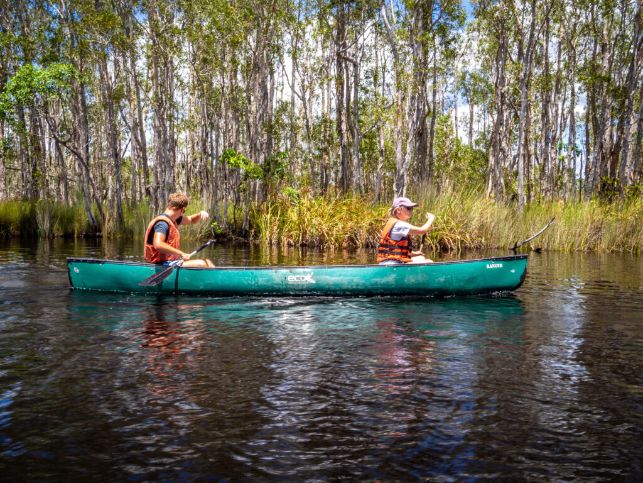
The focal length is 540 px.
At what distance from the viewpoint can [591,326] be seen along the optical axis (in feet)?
19.7

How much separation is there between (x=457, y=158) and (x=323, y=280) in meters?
32.8

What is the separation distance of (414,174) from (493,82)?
383 inches

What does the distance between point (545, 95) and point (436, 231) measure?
50.2 feet

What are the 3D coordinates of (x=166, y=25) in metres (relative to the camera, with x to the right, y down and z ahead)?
(-5.47, -7.59, 19.12)

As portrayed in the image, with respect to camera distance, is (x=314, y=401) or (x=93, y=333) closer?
(x=314, y=401)

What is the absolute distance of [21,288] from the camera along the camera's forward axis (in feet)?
27.5

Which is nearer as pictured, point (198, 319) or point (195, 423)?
point (195, 423)

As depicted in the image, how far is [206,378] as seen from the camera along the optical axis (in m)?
4.12

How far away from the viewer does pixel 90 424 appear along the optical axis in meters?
3.22

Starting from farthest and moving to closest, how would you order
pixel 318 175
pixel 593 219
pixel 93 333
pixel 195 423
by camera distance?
1. pixel 318 175
2. pixel 593 219
3. pixel 93 333
4. pixel 195 423

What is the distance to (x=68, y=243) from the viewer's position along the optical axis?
17469 millimetres

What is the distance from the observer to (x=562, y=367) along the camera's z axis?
443cm

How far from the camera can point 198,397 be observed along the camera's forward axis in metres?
3.70

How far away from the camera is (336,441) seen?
9.86 ft

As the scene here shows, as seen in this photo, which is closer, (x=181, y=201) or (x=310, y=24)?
(x=181, y=201)

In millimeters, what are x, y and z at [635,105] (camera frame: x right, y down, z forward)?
(15574, -6737, 26922)

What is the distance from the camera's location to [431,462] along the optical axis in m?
2.77

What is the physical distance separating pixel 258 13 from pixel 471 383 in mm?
18573

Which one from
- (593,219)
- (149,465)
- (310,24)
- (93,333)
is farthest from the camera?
(310,24)

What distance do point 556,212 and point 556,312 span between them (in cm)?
972

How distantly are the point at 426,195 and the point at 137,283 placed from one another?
8.90 meters

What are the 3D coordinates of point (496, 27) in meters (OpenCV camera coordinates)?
(6.82, -8.31, 21.17)
